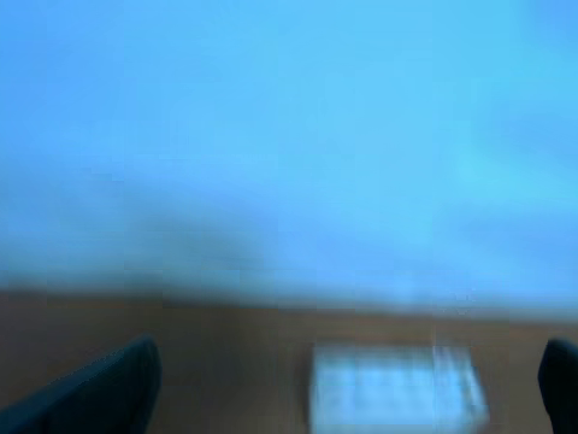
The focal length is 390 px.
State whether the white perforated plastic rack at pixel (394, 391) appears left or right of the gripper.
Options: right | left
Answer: right
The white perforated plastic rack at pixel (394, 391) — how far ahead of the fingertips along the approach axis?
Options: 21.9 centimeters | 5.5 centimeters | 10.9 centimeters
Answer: 21.9 centimeters
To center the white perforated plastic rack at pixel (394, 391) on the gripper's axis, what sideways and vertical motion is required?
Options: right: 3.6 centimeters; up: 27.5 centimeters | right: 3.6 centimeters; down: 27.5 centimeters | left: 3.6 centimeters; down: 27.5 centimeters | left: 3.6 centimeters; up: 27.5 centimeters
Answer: right: 3.6 centimeters; down: 27.5 centimeters
